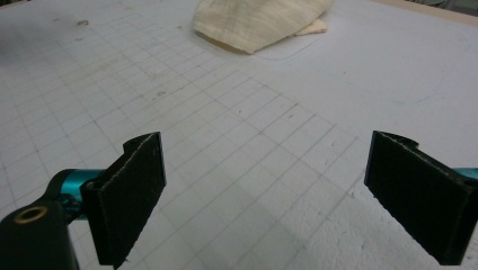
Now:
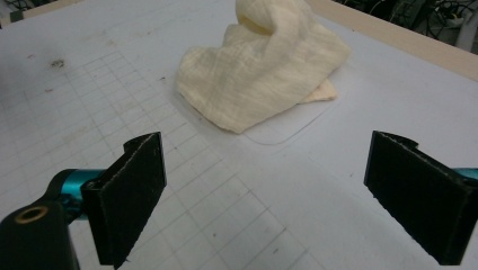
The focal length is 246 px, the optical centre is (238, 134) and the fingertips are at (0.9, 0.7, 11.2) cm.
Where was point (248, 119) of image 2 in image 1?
[258, 39]
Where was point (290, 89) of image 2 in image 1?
[291, 15]
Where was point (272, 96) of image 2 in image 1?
[277, 18]
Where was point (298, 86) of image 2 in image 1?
[296, 13]
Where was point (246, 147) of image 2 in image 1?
[257, 62]
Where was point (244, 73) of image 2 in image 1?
out of view
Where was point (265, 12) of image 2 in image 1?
out of view
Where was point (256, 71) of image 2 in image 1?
out of view
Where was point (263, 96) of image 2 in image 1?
[270, 18]
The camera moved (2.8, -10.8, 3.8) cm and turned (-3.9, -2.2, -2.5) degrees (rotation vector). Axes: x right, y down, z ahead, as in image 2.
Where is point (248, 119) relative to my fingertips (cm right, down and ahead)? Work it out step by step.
In image 1: (258, 39)
Lens distortion: small
With the camera's turn undone = (258, 39) rotated by (3.9, 2.2, 2.5) degrees = (273, 20)
Disparity in y = 20 - 119 = -99 px
Pixels from centre = 20 - 134 = -114 px
Depth = (focal length * move down - pixels from centre * move ahead) / disparity = (246 * (-10.8) - (-114) * 3.8) / (-99) = (-2656.8 - (-433.2)) / (-99) = -2223.6 / (-99) = 22.5 cm
Right of the camera = (x - centre x) * depth / focal length = (248 - 238) * 22.5 / 246 = 0.9 cm
Down from the camera = (y - centre y) * depth / focal length = (119 - 134) * 22.5 / 246 = -1.4 cm
Offset = (right, down, depth) - fingertips = (0.9, -1.4, 22.5) - (0.9, 0.7, 11.2) = (0.0, -2.1, 11.3) cm
Between the fingers? no
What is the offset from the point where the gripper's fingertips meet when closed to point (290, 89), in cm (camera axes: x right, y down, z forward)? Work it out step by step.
In image 1: (291, 15)
Lens distortion: small
With the camera's turn undone = (291, 15) rotated by (3.9, 2.2, 2.5) degrees = (309, -5)
Disparity in y = -5 - 89 = -94 px
Pixels from centre = -5 - 134 = -139 px
Depth = (focal length * move down - pixels from centre * move ahead) / disparity = (246 * (-10.8) - (-139) * 3.8) / (-94) = (-2656.8 - (-528.2)) / (-94) = -2128.6 / (-94) = 22.6 cm
Right of the camera = (x - centre x) * depth / focal length = (290 - 238) * 22.6 / 246 = 4.8 cm
Down from the camera = (y - centre y) * depth / focal length = (89 - 134) * 22.6 / 246 = -4.1 cm
Offset = (right, down, depth) - fingertips = (4.8, -4.1, 22.6) - (0.9, 0.7, 11.2) = (3.9, -4.8, 11.4) cm
Between the fingers? no
